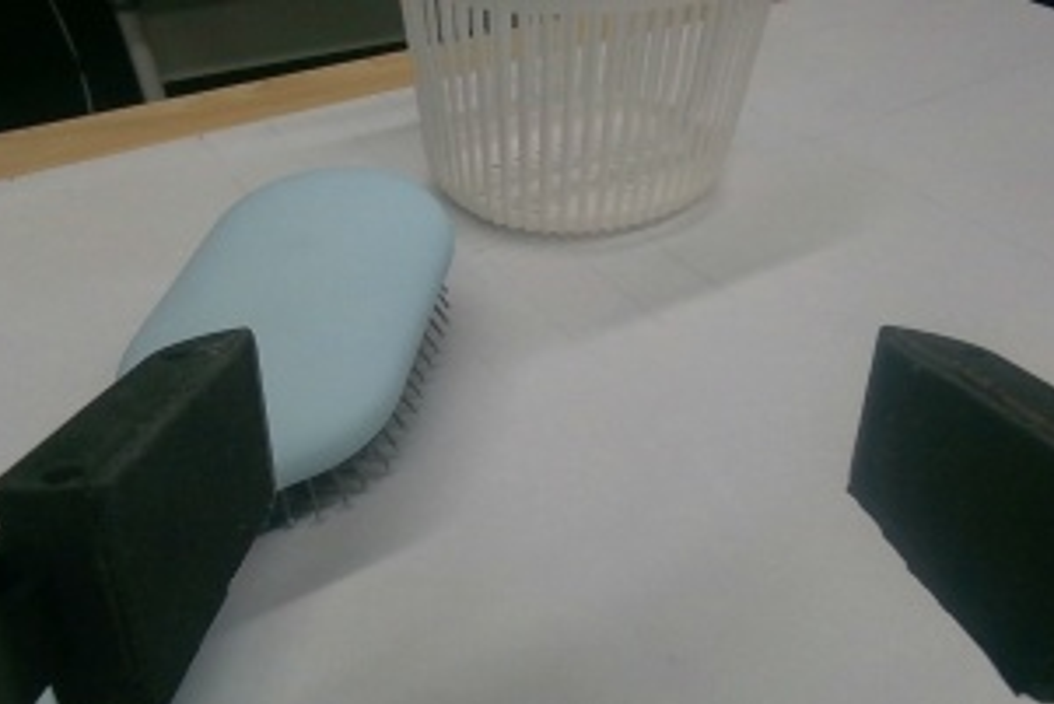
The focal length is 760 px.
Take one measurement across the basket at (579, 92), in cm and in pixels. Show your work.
True size ≈ 12.0 cm
Edges: (421, 117), (737, 117)
Apparent size = 737 − 421 = 316 px
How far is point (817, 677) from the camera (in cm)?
16.8
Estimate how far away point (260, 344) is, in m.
0.185
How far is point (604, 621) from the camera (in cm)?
17.7
